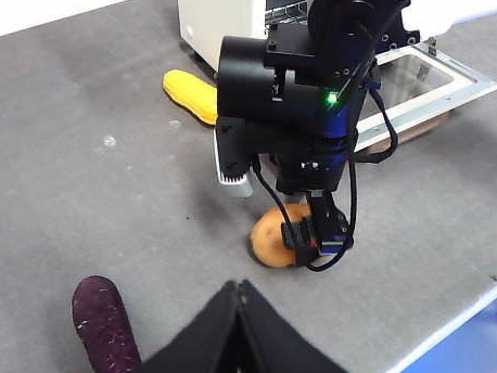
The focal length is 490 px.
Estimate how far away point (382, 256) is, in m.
0.522
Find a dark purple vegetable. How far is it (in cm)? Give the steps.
Position in the image: (103, 329)
Edges: (79, 338), (129, 321)
Span in pixels = √((129 - 79)² + (338 - 321)²) = 53 px
Actual span ≈ 4.4 cm
Depth = focal length × actual span / span in pixels = 490 × 4.4 / 53 = 40.7 cm
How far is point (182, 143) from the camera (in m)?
0.643
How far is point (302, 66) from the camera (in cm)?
34.6
